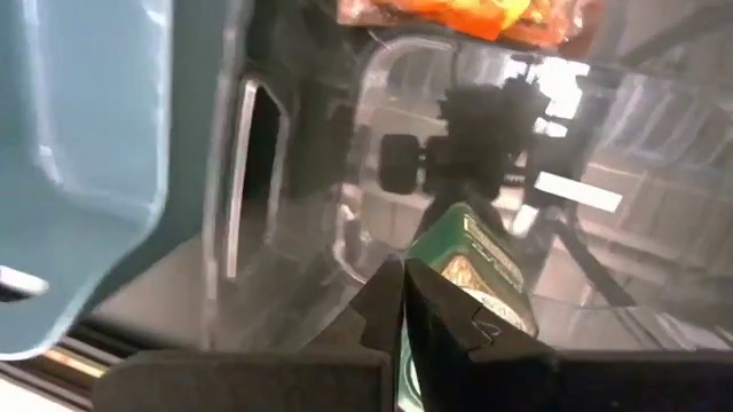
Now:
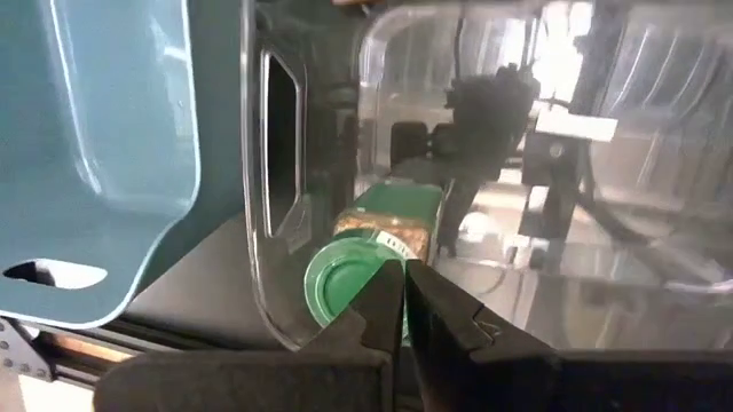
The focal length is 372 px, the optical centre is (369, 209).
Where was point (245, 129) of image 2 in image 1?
[214, 168]
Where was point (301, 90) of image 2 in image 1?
[288, 121]
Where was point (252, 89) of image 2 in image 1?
[228, 124]
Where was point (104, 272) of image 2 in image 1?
[46, 286]
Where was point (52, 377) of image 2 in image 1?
out of view
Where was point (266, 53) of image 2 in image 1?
[253, 84]
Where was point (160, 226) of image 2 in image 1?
[120, 230]
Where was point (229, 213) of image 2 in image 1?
[196, 230]
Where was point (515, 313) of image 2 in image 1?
hidden
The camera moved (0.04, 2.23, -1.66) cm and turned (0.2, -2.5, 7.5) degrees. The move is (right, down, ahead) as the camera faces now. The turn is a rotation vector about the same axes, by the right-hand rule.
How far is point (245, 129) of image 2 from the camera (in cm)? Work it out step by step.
Match in image 1: (214, 168)
Lens distortion: small
With the camera's turn undone = (214, 168) rotated by (-0.2, 2.5, -7.5) degrees = (229, 189)
Shift in y = 189 - 129 = 60 px
Pixels from centre = 189 - 209 = -20 px
Depth = (focal length · move down - pixels from centre · move ahead) / shift = (372 · 2.23 - (-20) · (-1.66)) / 60 = (829.56 - 33.2) / 60 = 796.36 / 60 = 13.3 cm
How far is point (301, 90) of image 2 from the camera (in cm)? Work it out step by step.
Match in image 1: (288, 121)
Lens distortion: small
With the camera's turn undone = (288, 121) rotated by (-0.2, 2.5, -7.5) degrees = (294, 133)
Shift in y = 133 - 90 = 43 px
Pixels from centre = 133 - 209 = -76 px
Depth = (focal length · move down - pixels from centre · move ahead) / shift = (372 · 2.23 - (-76) · (-1.66)) / 43 = (829.56 - 126.16) / 43 = 703.4 / 43 = 16.4 cm
